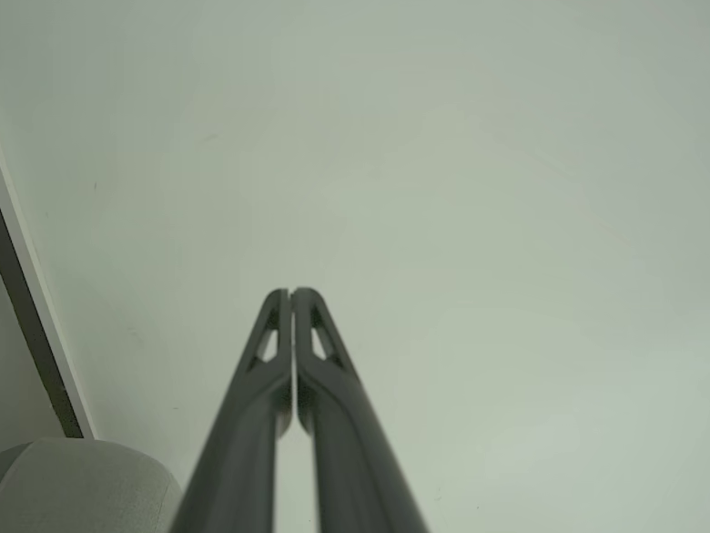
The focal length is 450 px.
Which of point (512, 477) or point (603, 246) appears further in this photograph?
point (512, 477)

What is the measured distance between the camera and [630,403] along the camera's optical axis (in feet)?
3.09

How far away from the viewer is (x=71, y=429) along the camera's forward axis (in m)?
0.87

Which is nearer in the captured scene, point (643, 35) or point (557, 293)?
point (643, 35)

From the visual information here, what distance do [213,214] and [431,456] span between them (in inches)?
27.96

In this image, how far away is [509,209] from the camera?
2.323 ft

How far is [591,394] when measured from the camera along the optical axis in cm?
92.5

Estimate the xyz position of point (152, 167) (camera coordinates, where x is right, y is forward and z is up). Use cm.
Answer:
(-29.2, 61.2, 14.5)

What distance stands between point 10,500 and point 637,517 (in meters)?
1.34

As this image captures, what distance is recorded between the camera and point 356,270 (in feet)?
2.44

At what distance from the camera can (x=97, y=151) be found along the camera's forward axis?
0.59 m

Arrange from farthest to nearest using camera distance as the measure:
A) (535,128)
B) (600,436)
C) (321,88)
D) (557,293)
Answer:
(600,436) → (557,293) → (535,128) → (321,88)

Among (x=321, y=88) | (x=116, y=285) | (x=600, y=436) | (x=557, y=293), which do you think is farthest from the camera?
(x=600, y=436)

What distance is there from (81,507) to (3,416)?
296 mm

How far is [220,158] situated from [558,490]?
1.06m

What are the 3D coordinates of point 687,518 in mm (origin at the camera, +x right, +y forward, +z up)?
(808, 1186, -617)

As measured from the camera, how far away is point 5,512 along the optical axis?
50.2cm

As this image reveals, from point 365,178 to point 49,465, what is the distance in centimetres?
61.4

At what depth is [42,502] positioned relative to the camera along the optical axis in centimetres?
52.1

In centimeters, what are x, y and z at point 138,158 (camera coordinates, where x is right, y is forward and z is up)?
(-31.0, 60.4, 15.6)

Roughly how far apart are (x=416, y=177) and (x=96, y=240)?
19.94 inches

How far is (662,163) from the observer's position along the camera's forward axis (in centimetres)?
68.4
